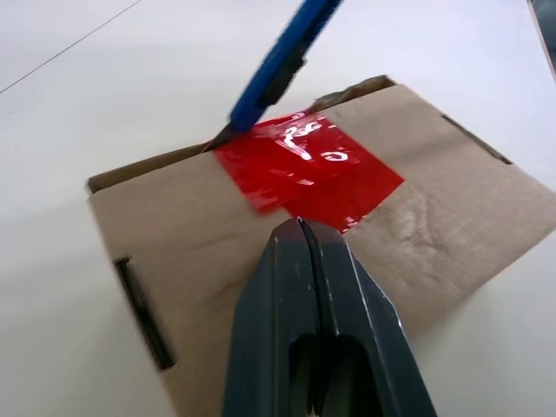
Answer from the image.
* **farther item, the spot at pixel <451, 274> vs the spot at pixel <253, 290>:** The spot at pixel <451, 274>
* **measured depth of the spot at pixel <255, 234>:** 10.3 centimeters
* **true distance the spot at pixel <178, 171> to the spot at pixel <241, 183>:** 2.2 centimeters
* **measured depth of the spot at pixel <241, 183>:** 11.5 centimeters
